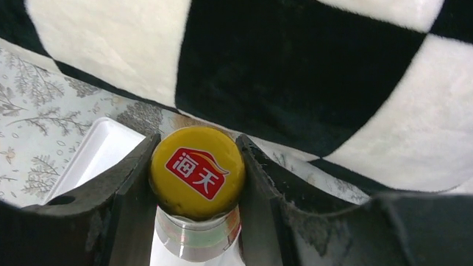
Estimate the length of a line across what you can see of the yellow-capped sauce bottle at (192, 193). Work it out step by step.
Real size ≈ 2.8 cm
Edges: (154, 190), (238, 197)
Size in pixels = sqrt((238 - 154)^2 + (197 - 190)^2) = 84 px
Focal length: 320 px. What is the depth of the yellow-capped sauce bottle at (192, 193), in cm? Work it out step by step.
Depth = focal length * real size / size in pixels = 320 * 2.8 / 84 = 10.7 cm
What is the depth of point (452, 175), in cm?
27.8
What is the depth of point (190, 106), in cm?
30.3
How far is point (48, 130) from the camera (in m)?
0.382
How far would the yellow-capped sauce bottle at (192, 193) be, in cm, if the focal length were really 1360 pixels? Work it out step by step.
Depth = focal length * real size / size in pixels = 1360 * 2.8 / 84 = 45.3 cm
